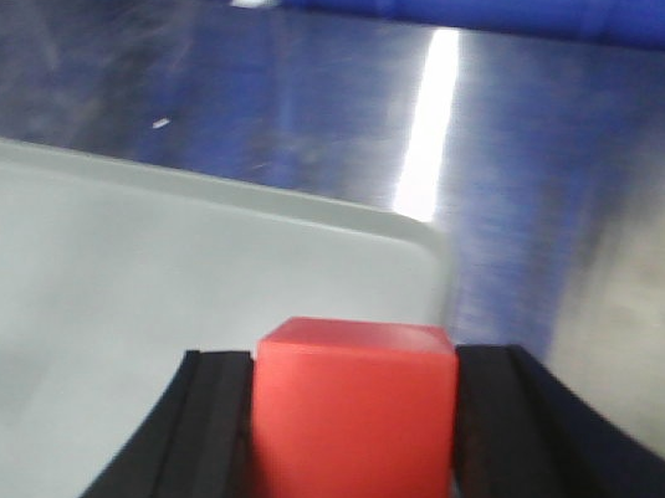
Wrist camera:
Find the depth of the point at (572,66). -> 383 mm.
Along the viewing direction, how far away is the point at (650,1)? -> 369 mm.
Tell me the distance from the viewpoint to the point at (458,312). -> 326 mm.
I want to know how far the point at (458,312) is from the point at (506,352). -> 220 mm.
